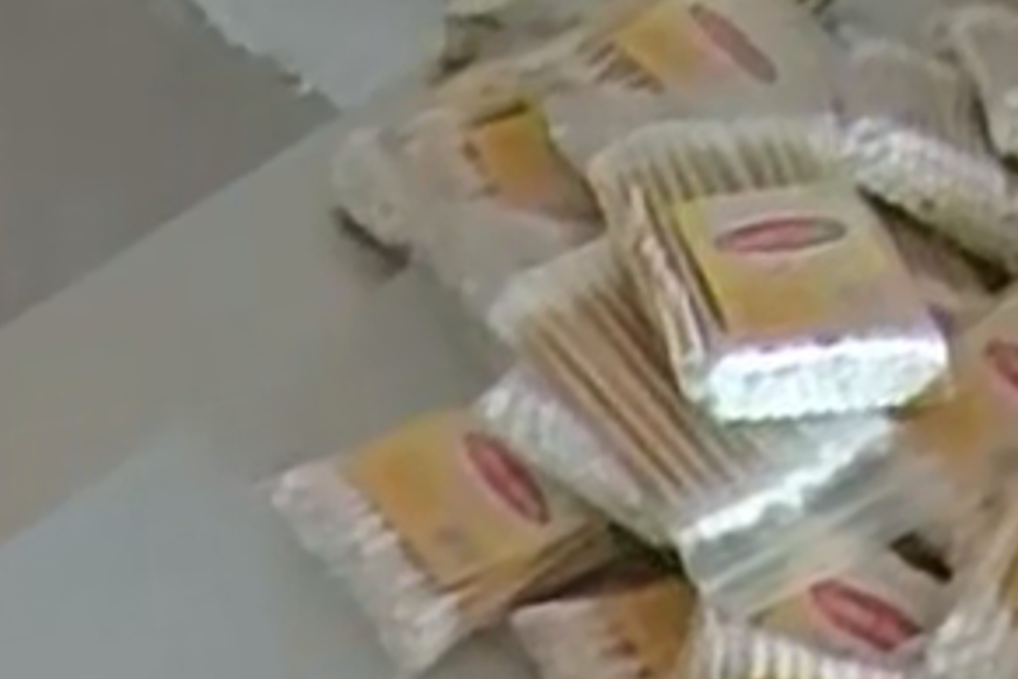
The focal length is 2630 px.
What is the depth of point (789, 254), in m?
0.545
